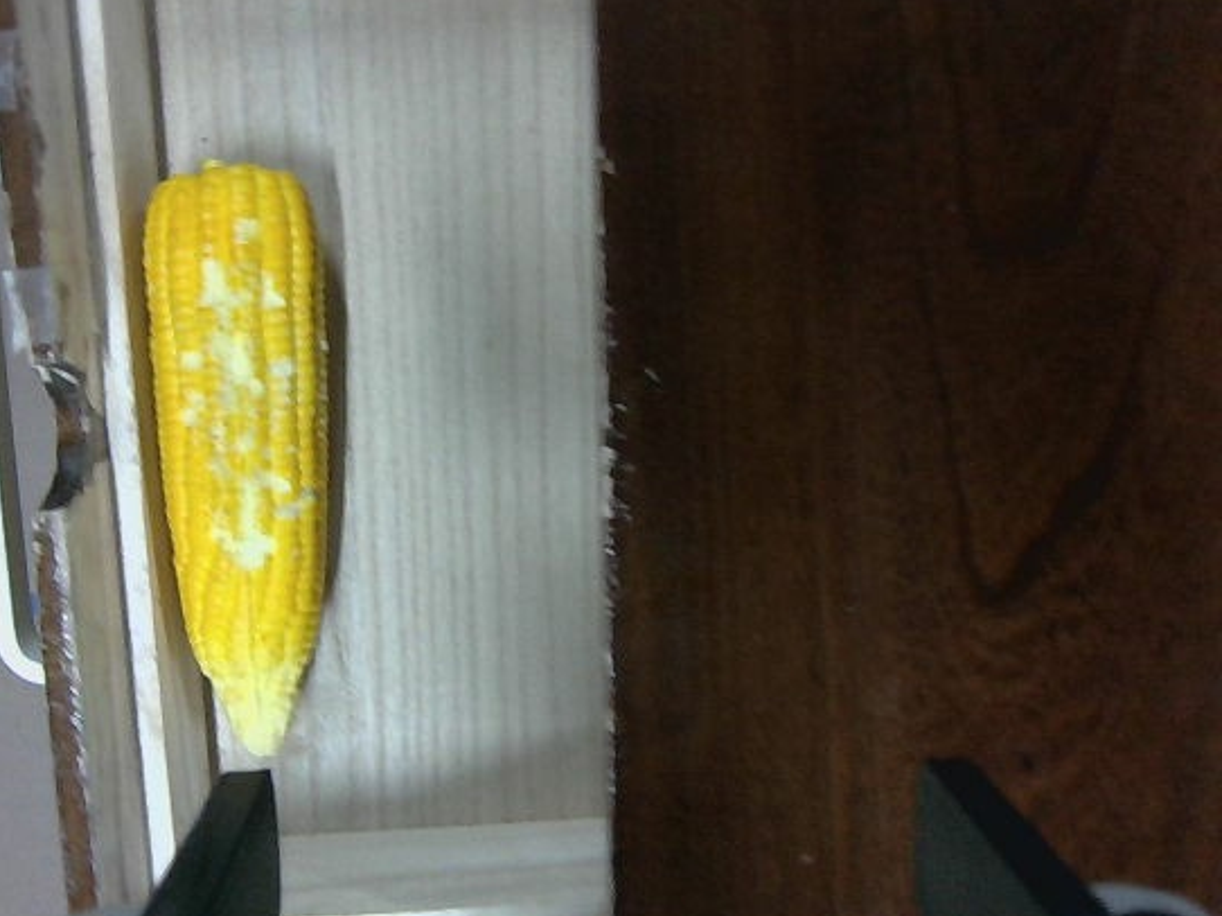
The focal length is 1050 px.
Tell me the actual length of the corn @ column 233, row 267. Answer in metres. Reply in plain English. The estimate for the length of the corn @ column 233, row 267 is 0.180 metres.
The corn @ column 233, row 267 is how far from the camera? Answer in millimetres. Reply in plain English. The range from the camera to the corn @ column 233, row 267 is 292 millimetres.
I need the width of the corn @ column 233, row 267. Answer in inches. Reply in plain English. To grasp the corn @ column 233, row 267, the gripper must open about 1.9 inches.
